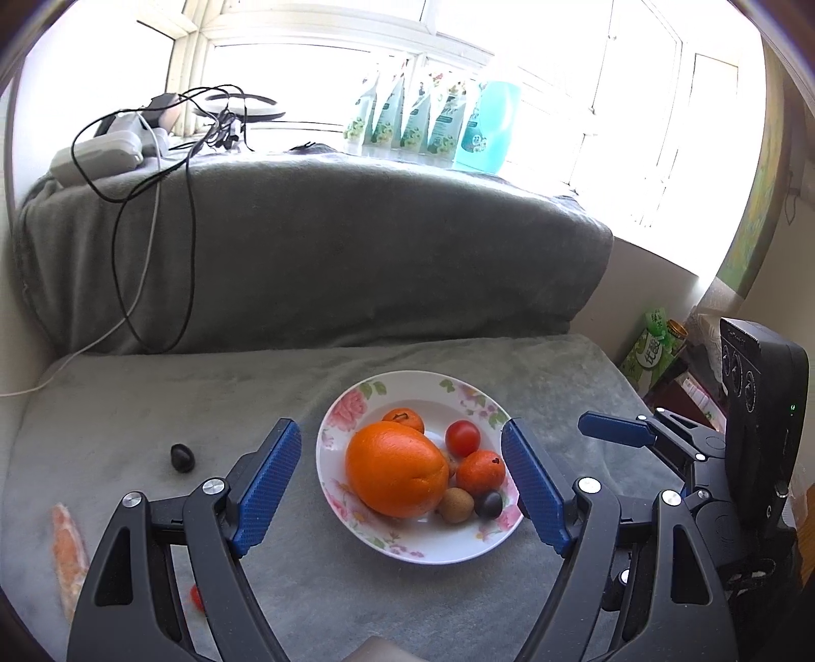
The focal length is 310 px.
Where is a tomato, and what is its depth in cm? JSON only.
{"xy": [462, 437], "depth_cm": 25.1}
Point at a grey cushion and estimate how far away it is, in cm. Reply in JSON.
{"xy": [471, 598], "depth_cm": 16.2}
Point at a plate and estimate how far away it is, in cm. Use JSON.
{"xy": [442, 401], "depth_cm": 29.1}
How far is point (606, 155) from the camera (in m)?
1.101
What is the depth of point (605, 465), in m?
0.273
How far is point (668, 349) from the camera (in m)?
0.568
